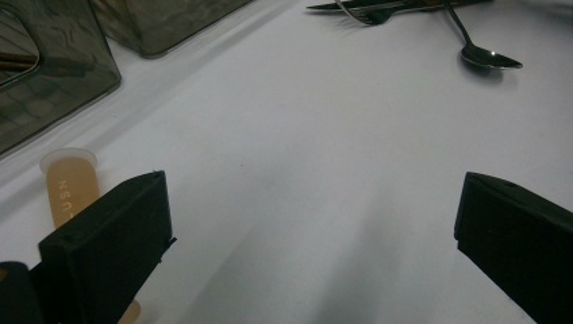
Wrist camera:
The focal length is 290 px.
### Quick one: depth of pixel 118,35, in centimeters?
Looks like 19.7 centimeters.

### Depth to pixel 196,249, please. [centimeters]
Approximately 12.4 centimeters.

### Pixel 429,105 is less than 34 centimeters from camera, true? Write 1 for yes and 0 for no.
1

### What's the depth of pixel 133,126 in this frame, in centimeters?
Roughly 16.1 centimeters from the viewpoint.

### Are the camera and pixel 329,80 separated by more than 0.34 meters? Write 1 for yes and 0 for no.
0

